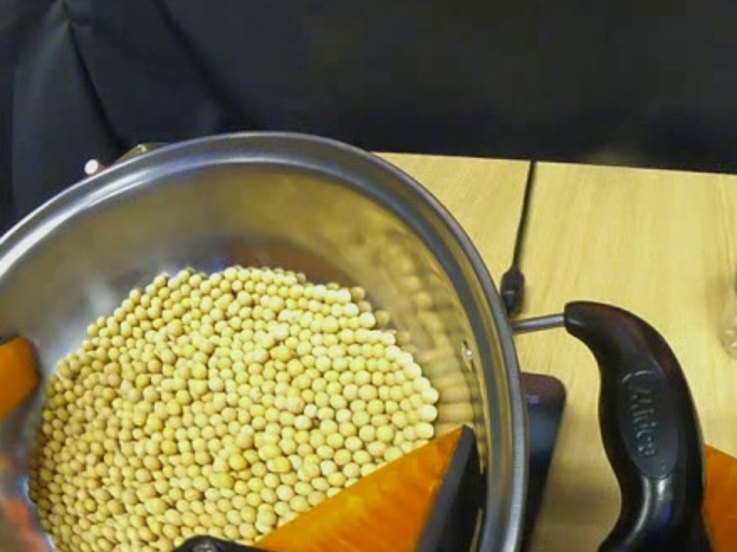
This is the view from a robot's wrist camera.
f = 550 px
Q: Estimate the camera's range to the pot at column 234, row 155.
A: Maybe 22.3cm.
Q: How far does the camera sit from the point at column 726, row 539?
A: I'd say 7.4cm.
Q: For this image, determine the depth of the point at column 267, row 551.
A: It's about 8.4cm away.
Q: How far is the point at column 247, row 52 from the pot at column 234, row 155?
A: Somewhere around 63.8cm.
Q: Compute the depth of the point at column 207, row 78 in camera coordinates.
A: It's about 81.2cm away.
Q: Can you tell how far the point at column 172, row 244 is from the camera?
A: Somewhere near 26.0cm.
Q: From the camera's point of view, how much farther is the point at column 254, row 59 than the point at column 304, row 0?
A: Around 11.6cm, I think.
